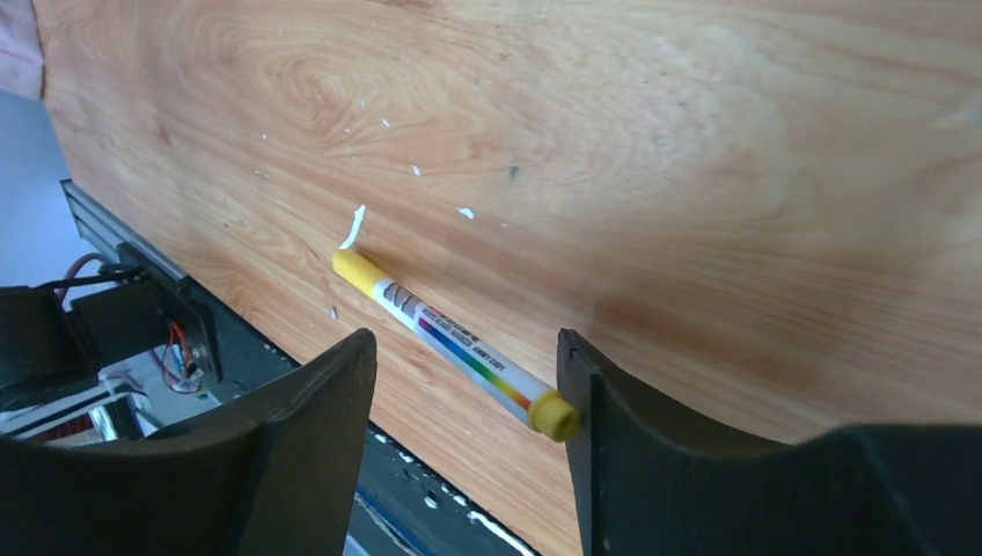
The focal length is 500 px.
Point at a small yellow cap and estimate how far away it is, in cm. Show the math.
Location: (554, 417)
Edges: (535, 401), (571, 435)
Span in the image = √((571 - 535)² + (435 - 401)²) = 50 px
Physical span ≈ 1.2 cm
Depth = focal length × physical span / span in the image = 500 × 1.2 / 50 = 12.0 cm
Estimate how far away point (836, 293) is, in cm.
10.2
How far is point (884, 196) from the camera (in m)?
0.092
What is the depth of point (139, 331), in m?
0.413
